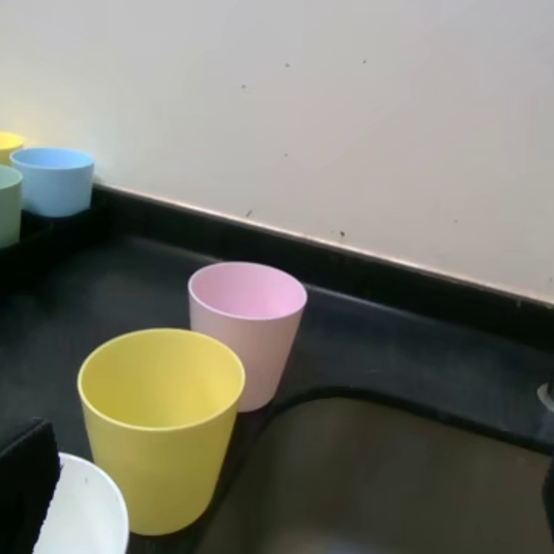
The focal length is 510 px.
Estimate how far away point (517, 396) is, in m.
0.410
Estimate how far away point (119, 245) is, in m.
0.537
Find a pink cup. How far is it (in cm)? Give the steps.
Position in the image: (246, 294)
Endpoints: (191, 317), (289, 350)
Apparent span = sqrt((289 - 191)^2 + (350 - 317)^2) = 103 px
Real span ≈ 6.7 cm
Depth = focal length * real span / apparent span = 510 * 6.7 / 103 = 33.2 cm
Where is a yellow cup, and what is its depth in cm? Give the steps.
Position in the image: (160, 377)
Endpoints: (150, 330), (190, 521)
Apparent span = sqrt((190 - 150)^2 + (521 - 330)^2) = 195 px
Real span ≈ 10.1 cm
Depth = focal length * real span / apparent span = 510 * 10.1 / 195 = 26.4 cm
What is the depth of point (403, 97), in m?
0.445
